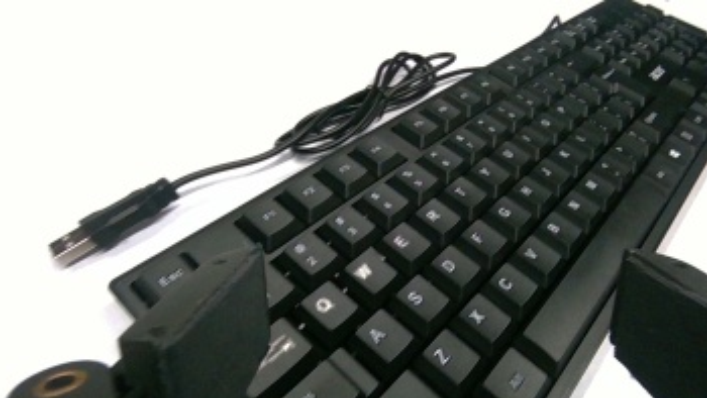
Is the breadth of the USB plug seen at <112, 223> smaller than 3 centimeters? Yep
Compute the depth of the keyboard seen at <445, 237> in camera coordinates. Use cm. About 16.7 centimeters
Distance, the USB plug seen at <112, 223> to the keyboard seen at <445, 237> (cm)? About 12.3 centimeters
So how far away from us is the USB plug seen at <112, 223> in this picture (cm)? About 16.0 centimeters
